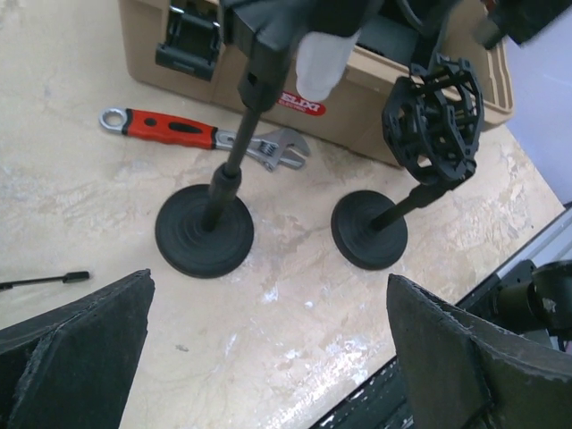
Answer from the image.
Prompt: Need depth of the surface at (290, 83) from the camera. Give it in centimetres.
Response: 43.7 centimetres from the camera.

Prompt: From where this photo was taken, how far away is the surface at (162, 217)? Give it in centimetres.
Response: Roughly 41.9 centimetres.

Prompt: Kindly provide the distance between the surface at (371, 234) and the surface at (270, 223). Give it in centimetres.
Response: Roughly 13.2 centimetres.

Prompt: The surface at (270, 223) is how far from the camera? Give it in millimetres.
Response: Its depth is about 472 millimetres.

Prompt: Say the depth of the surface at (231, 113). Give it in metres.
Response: Estimated at 0.507 metres.

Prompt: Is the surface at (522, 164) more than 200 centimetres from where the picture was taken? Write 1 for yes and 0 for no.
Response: 0

